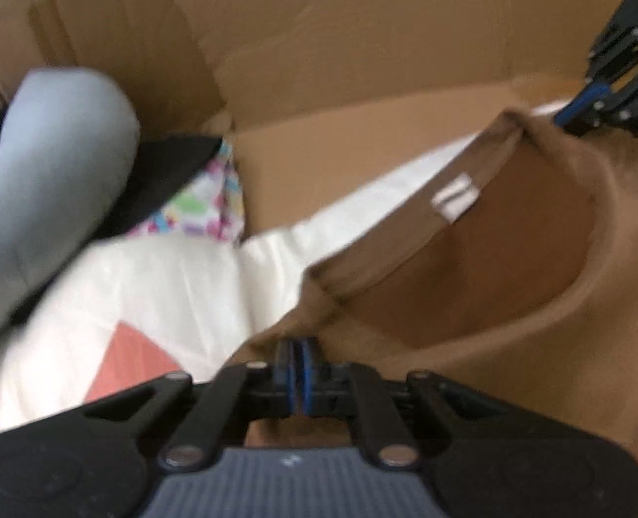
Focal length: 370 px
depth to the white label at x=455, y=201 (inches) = 7.4
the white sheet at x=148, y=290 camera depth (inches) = 6.1
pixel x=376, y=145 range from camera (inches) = 11.1
